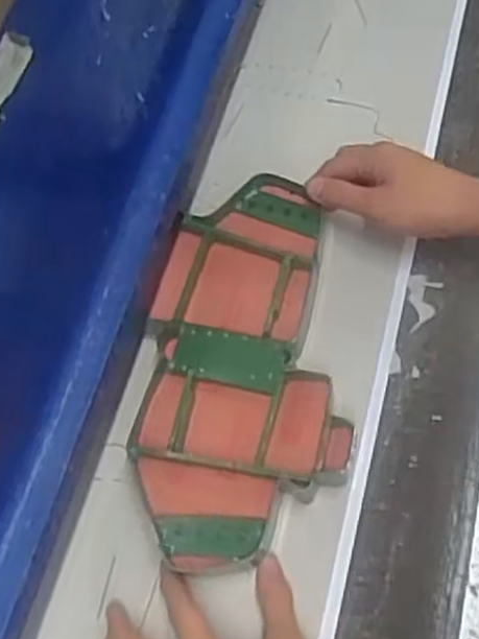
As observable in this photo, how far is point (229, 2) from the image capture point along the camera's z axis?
0.603 meters

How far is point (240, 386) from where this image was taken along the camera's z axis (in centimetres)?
60.2

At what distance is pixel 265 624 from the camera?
527 mm

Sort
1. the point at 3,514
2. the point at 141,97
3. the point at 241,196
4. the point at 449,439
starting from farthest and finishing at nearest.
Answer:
1. the point at 241,196
2. the point at 449,439
3. the point at 141,97
4. the point at 3,514

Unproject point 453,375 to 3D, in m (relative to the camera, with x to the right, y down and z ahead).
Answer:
(0.158, 0.040, 0.605)

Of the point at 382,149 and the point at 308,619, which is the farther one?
the point at 382,149

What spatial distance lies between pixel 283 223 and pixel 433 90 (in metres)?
0.209

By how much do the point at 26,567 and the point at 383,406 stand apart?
0.274m

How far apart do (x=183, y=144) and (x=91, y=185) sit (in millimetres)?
83

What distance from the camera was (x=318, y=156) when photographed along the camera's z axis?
70.0 cm

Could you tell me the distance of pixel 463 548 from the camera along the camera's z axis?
0.557 metres

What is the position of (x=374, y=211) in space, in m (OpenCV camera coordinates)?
(0.100, -0.081, 0.600)

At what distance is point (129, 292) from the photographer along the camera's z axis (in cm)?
53.2

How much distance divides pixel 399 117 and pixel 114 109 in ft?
0.978

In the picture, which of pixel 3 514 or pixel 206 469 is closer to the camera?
pixel 3 514

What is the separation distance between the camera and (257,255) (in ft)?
2.103

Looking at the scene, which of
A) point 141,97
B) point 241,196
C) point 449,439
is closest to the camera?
point 141,97

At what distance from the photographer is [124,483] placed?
1.980ft

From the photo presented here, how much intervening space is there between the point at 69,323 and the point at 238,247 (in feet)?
0.591

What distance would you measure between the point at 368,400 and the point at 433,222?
0.137 meters

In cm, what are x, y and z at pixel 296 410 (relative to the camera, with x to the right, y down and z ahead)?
(4.1, 6.3, 58.0)

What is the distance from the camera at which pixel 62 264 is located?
0.511m
